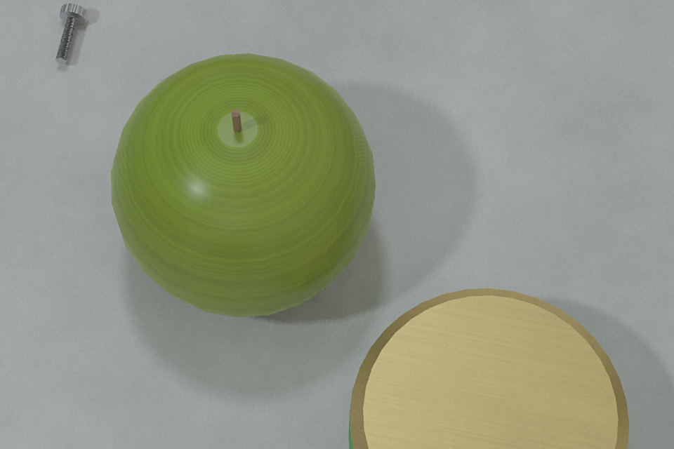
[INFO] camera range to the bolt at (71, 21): 58.9cm.
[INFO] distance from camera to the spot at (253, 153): 49.0cm.
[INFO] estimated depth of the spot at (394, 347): 50.9cm.
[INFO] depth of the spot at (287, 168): 49.1cm.
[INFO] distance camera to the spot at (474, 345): 51.0cm.
